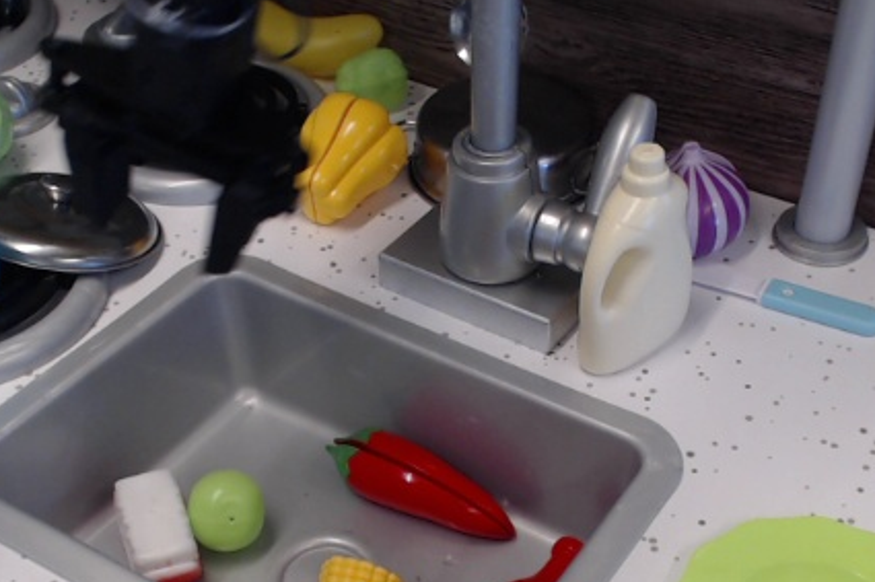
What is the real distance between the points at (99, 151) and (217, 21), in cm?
8.7
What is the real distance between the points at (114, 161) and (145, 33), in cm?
8.3
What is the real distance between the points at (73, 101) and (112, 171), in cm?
4.3
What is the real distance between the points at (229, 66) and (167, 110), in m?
0.026
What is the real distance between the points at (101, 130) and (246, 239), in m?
0.064
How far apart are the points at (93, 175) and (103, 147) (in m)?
0.011
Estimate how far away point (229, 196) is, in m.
0.457
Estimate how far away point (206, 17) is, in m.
0.402
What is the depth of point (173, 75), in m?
0.425
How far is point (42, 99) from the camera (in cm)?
45.7
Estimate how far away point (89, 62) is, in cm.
44.4
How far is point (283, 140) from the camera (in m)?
0.451
